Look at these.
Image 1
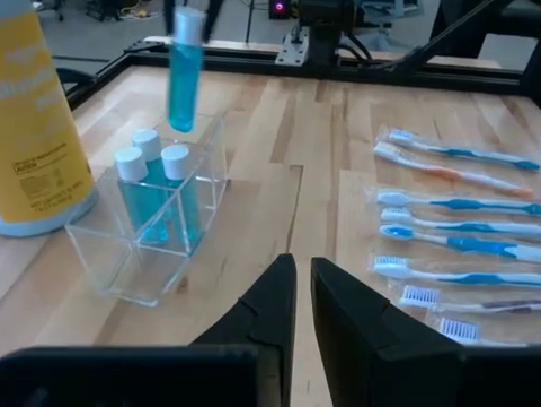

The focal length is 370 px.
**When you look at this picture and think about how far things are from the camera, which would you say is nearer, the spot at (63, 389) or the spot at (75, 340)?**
The spot at (63, 389)

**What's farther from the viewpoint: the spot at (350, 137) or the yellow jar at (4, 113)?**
The spot at (350, 137)

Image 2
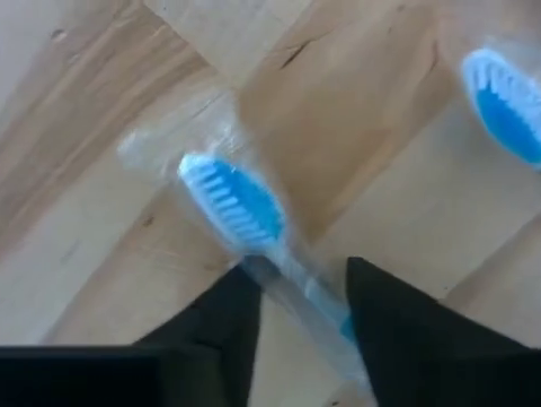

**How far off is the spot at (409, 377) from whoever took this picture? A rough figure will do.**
3 inches

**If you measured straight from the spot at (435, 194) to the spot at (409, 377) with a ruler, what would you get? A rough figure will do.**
2 inches

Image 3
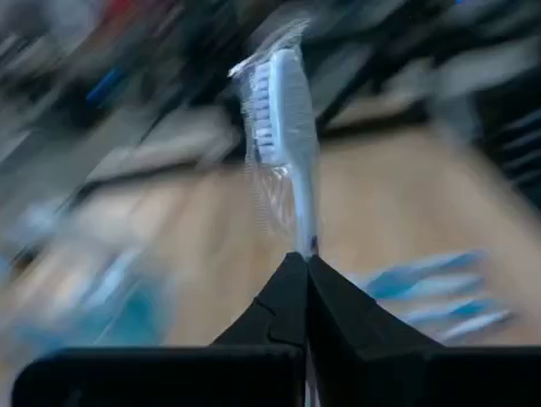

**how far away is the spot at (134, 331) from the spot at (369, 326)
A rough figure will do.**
16 inches

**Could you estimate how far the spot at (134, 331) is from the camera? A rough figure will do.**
16 inches

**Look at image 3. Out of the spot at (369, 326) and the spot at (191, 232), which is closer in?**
The spot at (369, 326)

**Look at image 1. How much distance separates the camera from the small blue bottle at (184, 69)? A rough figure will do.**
12 inches

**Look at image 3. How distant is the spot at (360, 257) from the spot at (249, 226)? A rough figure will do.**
8 inches

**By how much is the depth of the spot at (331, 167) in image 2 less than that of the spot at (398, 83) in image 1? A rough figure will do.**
22 inches

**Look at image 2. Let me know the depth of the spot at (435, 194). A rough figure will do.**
4 inches

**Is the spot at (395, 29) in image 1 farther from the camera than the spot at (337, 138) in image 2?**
Yes

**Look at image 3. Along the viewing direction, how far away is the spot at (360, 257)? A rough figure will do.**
21 inches

